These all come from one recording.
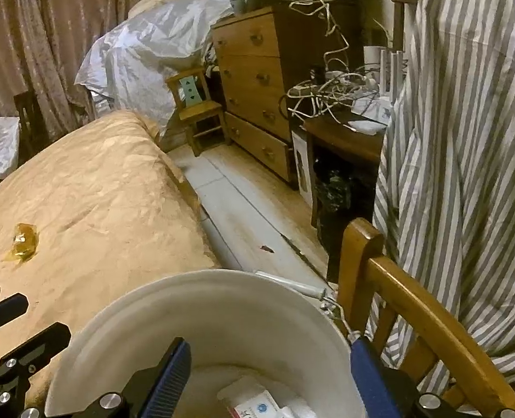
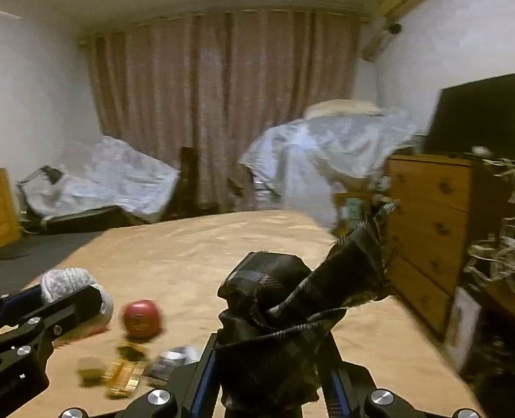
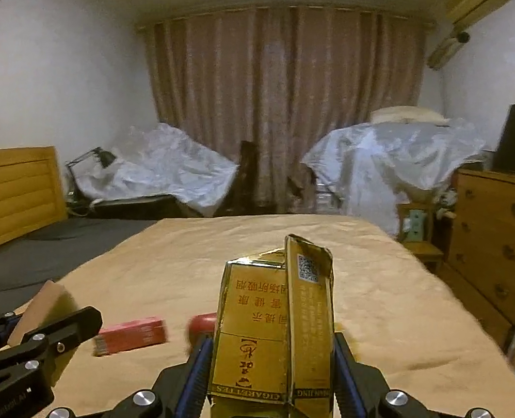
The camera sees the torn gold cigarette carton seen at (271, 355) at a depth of 9.0 cm.
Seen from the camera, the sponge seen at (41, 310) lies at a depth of 11.0 cm.
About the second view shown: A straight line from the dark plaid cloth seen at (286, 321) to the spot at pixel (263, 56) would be 297.3 cm long.
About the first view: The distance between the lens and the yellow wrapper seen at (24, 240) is 44.4 cm.
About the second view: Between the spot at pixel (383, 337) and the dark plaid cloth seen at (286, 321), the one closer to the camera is the dark plaid cloth seen at (286, 321).
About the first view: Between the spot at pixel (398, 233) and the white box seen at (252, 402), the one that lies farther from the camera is the spot at pixel (398, 233).
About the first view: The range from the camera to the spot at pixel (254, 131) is 153.7 cm.
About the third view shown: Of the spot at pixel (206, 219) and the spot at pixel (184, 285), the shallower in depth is the spot at pixel (184, 285).
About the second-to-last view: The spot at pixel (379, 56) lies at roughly 257.8 cm from the camera.
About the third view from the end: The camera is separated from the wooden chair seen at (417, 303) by 22.0 cm.
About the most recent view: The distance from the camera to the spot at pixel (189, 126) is 277.0 cm.
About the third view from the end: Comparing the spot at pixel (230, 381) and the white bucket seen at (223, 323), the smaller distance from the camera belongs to the white bucket seen at (223, 323).
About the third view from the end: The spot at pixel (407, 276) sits 24.4 cm from the camera.
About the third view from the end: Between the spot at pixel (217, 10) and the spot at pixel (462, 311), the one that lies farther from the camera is the spot at pixel (217, 10).
